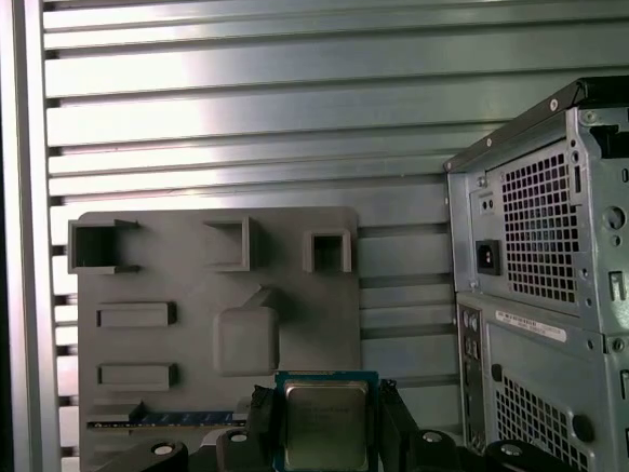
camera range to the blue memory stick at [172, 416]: 31.5 centimetres
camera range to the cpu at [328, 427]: 14.7 centimetres
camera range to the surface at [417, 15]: 34.7 centimetres
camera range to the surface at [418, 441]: 10.7 centimetres
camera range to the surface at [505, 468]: 10.0 centimetres
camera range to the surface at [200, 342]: 32.7 centimetres
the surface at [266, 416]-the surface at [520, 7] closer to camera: the surface at [266, 416]
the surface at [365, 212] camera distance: 34.0 centimetres
